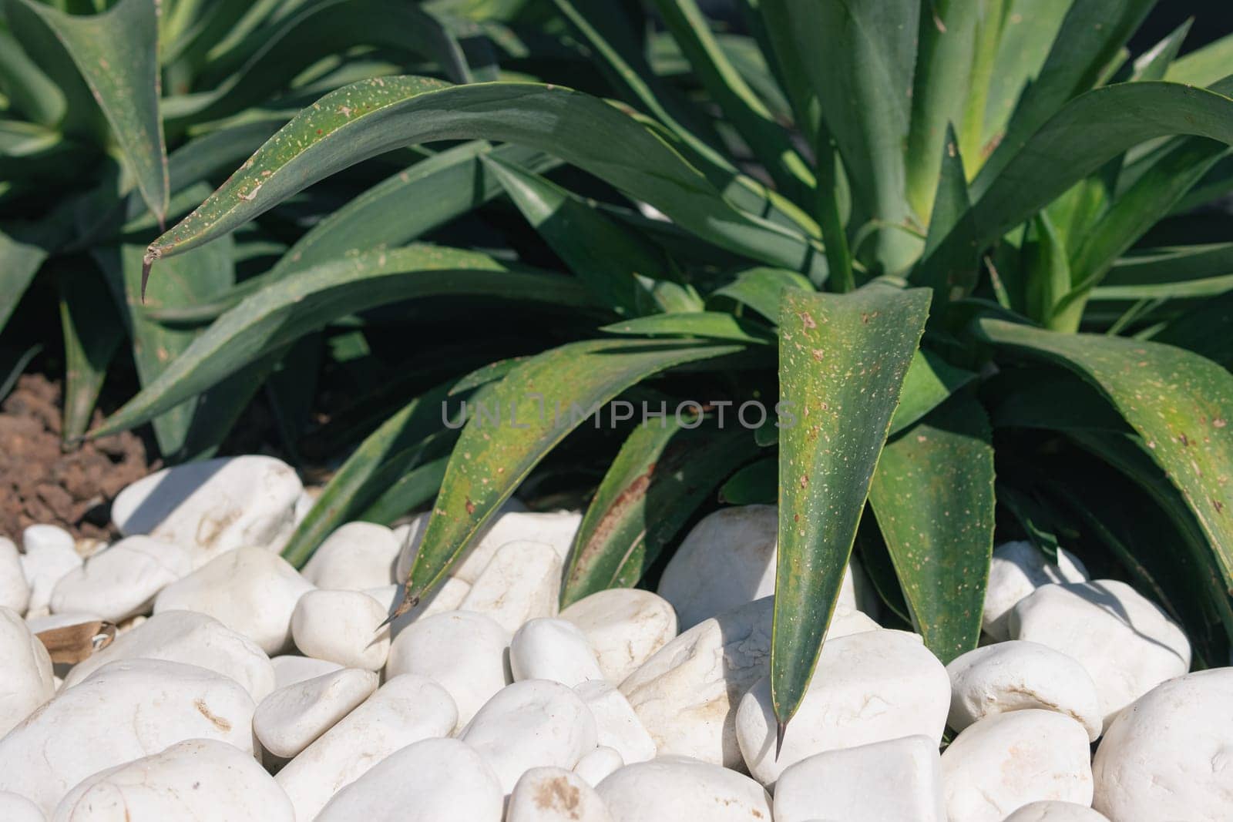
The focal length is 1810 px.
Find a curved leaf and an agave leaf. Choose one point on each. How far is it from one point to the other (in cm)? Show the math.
Curved leaf: at (328, 304), depth ≈ 107.4 cm
Agave leaf: at (480, 116), depth ≈ 90.5 cm
Gap across the image ≈ 13.3 cm
Depth gap = 107.4 - 90.5 = 16.9 cm
Distance = √(gap across the image² + depth gap²) = √(13.3² + 16.9²) = 21.5 cm
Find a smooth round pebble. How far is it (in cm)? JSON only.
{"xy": [1021, 684], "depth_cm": 85.6}
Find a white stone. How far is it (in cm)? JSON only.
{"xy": [188, 651], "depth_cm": 92.6}
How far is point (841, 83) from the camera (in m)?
1.06
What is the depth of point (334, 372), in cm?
137.7
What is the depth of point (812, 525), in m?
0.83
